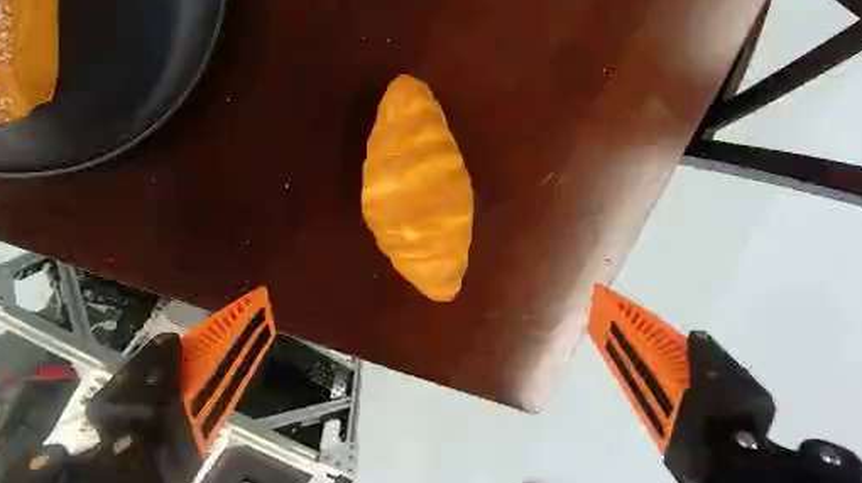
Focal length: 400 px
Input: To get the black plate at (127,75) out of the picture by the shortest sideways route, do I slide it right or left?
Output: Left
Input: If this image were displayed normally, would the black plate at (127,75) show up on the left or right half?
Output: Left
